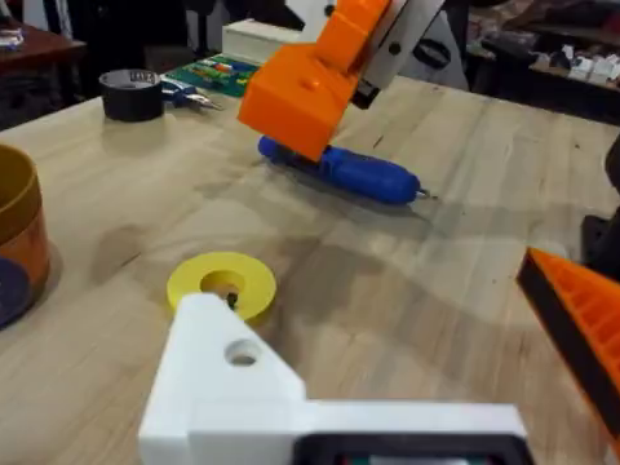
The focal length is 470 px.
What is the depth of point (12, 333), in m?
0.349
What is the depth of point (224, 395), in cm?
11.4
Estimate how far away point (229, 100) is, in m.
0.773
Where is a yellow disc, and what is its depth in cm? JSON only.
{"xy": [224, 273], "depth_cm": 40.4}
